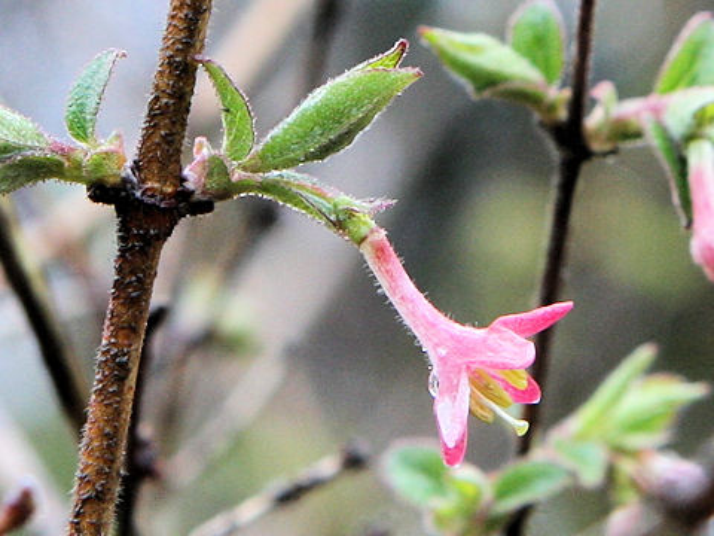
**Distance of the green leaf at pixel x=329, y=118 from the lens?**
0.11 metres

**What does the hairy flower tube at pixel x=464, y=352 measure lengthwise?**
0.02 metres

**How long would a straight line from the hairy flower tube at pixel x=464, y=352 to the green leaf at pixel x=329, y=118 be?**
0.02 metres

